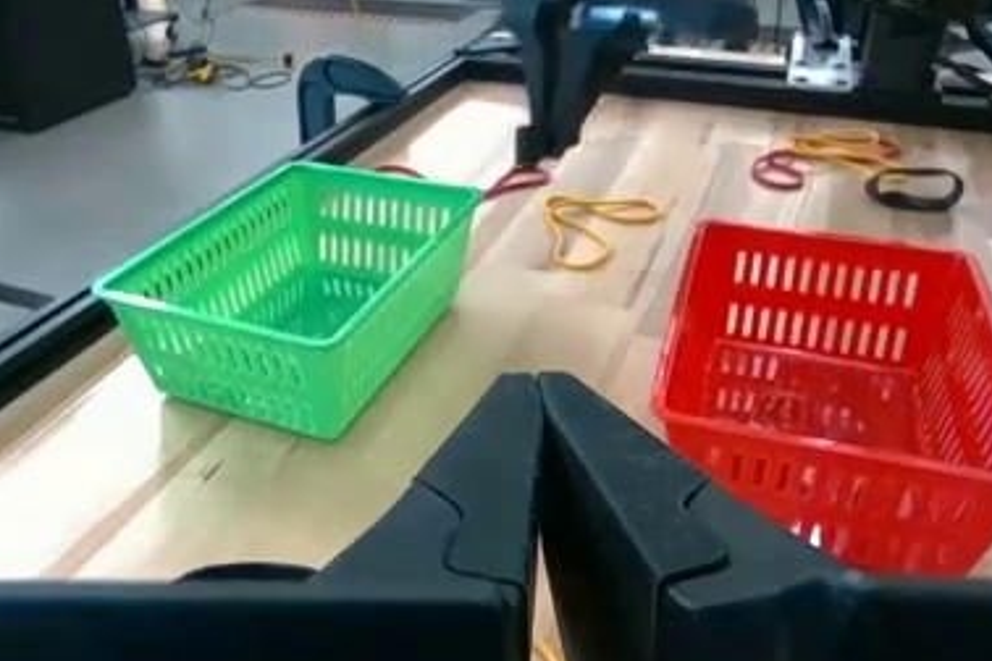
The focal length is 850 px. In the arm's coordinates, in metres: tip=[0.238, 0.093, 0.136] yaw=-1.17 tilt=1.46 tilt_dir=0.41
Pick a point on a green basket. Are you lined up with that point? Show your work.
Green basket: at (282, 355)
Going straight down, the gripper lands: below the picture
Gap right in the picture ~ -0.080 m
Gap up in the picture ~ 0.168 m
Picture right, in the arm's axes = (cos(yaw), sin(yaw)) = (cos(-1.17), sin(-1.17)) = (0.390, -0.921)
Picture up, in the arm's axes = (-sin(yaw), cos(yaw)) = (0.921, 0.390)
Move = gap right * picture right + gap up * picture up = -0.080 * (0.390, -0.921) + 0.168 * (0.921, 0.390) = (0.124, 0.139) m
Target = tip + move = (0.238, 0.093) + (0.124, 0.139) = (0.362, 0.232) m
Distance to move = sqrt(0.124**2 + 0.139**2) = 0.186 m
Lined up (within 0.02 m)? 0.186 >= 0.02, so no
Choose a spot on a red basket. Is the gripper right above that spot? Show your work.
Red basket: at (841, 400)
Going straight down, the gripper lands: below the picture
Gap right in the picture ~ 0.143 m
Gap up in the picture ~ 0.206 m
Picture right, in the arm's axes = (cos(yaw), sin(yaw)) = (cos(-1.17), sin(-1.17)) = (0.390, -0.921)
Picture up, in the arm's axes = (-sin(yaw), cos(yaw)) = (0.921, 0.390)
Move = gap right * picture right + gap up * picture up = 0.143 * (0.390, -0.921) + 0.206 * (0.921, 0.390) = (0.245, -0.051) m
Target = tip + move = (0.238, 0.093) + (0.245, -0.051) = (0.483, 0.042) m
Distance to move = sqrt(0.245**2 + (-0.051)**2) = 0.250 m
Lined up (within 0.02 m)? 0.250 >= 0.02, so no
